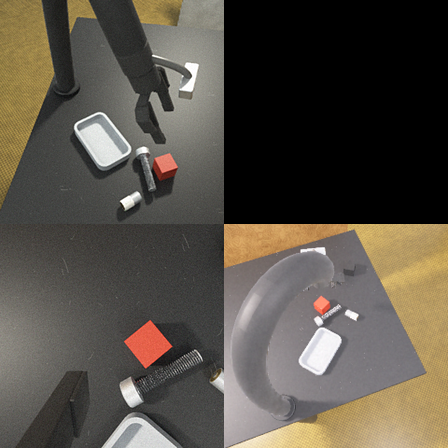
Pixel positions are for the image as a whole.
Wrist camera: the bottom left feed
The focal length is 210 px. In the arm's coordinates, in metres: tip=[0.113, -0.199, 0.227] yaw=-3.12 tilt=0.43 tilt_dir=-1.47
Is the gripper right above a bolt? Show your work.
Bolt: at (138, 388)
Spot straight below the gripper: (151, 361)
Offset right in the image ≈ -0.020 m
Offset up in the image ≈ -0.034 m
Image right, in the arm's axes = (cos(yaw), sin(yaw)) = (cos(-3.12), sin(-3.12)) = (-1.000, -0.022)
Image up, in the arm's axes = (-sin(yaw), cos(yaw)) = (0.022, -1.000)
Move = offset right × image right + offset up × image up = -0.020 × (-1.000, -0.022) + (-0.034) × (0.022, -1.000) = (0.019, 0.034) m
Target = tip + move = (0.113, -0.199) + (0.019, 0.034) = (0.132, -0.165) m
Distance to move = √(0.019² + 0.034²) = 0.039 m
Lined up (within 0.02 m)? 0.039 ≥ 0.02, so no
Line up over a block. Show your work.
Block: at (148, 343)
Spot straight below the gripper: (151, 361)
Offset right in the image ≈ -0.005 m
Offset up in the image ≈ 0.026 m
Image right, in the arm's axes = (cos(yaw), sin(yaw)) = (cos(-3.12), sin(-3.12)) = (-1.000, -0.022)
Image up, in the arm's axes = (-sin(yaw), cos(yaw)) = (0.022, -1.000)
Move = offset right × image right + offset up × image up = -0.005 × (-1.000, -0.022) + 0.026 × (0.022, -1.000) = (0.006, -0.026) m
Target = tip + move = (0.113, -0.199) + (0.006, -0.026) = (0.119, -0.225) m
Distance to move = √(0.006² + (-0.026)²) = 0.027 m
Already lined up (within 0.02 m)? 0.027 ≥ 0.02, so no
